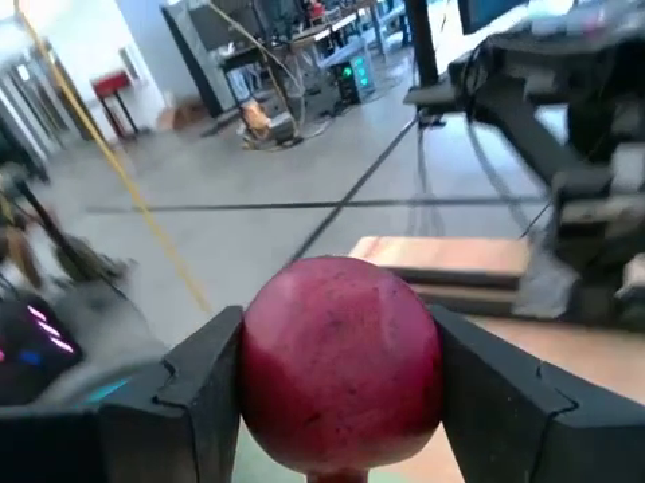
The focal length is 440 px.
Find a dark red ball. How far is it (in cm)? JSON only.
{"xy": [341, 362], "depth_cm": 8.5}
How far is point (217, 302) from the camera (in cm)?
248.9
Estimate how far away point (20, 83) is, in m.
5.092
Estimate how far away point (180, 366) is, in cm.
7.3
